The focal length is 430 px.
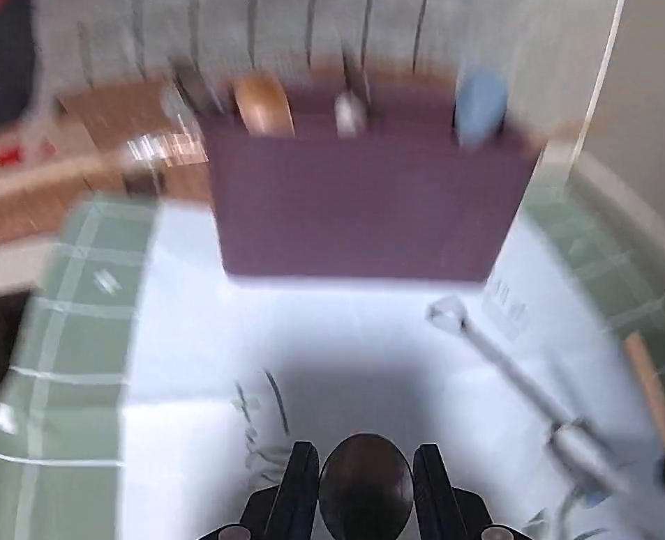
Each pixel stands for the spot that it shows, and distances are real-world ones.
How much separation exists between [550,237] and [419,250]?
14.6 cm

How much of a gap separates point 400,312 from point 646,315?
0.612ft

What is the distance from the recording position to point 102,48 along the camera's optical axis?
249 millimetres

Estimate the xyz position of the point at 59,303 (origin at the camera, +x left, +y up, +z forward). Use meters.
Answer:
(0.165, -0.013, 0.222)

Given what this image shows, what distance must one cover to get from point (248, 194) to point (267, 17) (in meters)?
0.145

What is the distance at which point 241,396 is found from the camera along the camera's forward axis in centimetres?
20.2

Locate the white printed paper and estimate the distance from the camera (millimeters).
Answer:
(195,429), 184 millimeters

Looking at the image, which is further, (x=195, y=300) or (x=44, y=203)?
(x=44, y=203)

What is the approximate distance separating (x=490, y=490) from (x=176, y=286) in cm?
21.5

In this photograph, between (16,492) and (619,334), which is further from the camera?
(619,334)

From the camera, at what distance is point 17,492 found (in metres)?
0.138

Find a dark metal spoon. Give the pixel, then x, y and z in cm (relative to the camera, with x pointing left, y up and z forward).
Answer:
(365, 502), at (-0.8, -5.9, 9.7)

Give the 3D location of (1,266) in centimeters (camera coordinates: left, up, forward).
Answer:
(27.5, 1.7, 28.0)

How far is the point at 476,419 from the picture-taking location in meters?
0.199

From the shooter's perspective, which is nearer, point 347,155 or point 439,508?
point 439,508

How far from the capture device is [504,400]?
0.686ft

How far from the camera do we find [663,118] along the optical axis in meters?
0.260

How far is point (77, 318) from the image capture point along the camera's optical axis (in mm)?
220

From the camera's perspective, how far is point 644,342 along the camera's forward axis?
23.8 centimetres
